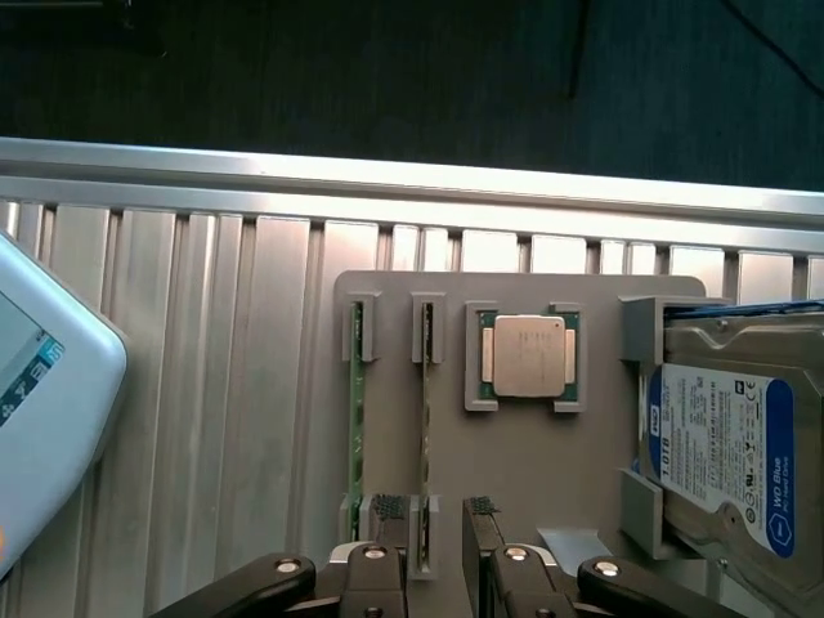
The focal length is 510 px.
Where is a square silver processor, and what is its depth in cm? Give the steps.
Location: (531, 341)
Edge pixels: (529, 316), (529, 397)
Size in pixels = 397 - 316 = 81 px
Actual size ≈ 4.3 cm
Depth = focal length · actual size / size in pixels = 510 · 4.3 / 81 = 27.1 cm
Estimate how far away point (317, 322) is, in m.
0.293
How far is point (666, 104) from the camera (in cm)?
116.7
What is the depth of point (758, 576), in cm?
17.7
